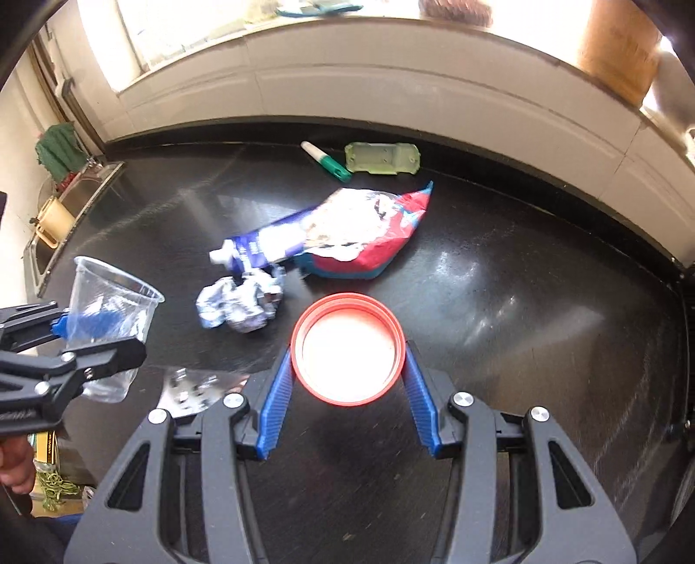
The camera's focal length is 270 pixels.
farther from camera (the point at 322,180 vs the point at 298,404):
point at 322,180
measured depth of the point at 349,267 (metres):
0.175
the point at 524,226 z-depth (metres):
0.206
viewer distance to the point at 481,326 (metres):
0.170
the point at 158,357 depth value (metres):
0.175
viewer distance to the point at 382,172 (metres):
0.244
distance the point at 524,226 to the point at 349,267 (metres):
0.172
